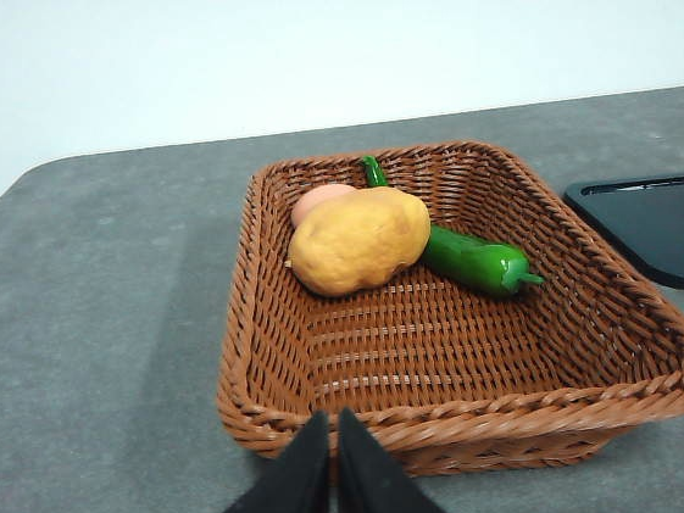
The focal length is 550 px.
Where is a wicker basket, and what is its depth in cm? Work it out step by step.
Position in the image: (618, 352)
Endpoints: (229, 308), (674, 308)
Size in the image = 674 - 229 = 445 px
True size: about 19.5 cm
Depth = focal length * true size / size in the image = 550 * 19.5 / 445 = 24.1 cm
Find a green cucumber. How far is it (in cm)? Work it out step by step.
Position in the image: (472, 260)
Endpoints: (476, 292), (489, 241)
Size in the image = sqrt((489 - 476)^2 + (292 - 241)^2) = 53 px
True size: about 3.2 cm
Depth = focal length * true size / size in the image = 550 * 3.2 / 53 = 33.2 cm
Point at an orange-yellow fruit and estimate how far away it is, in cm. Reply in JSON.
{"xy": [359, 239], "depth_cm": 32.8}
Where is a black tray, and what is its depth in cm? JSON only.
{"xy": [654, 227], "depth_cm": 42.1}
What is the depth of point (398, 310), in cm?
34.4
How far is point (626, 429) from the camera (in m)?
0.221
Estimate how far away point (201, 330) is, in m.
0.358
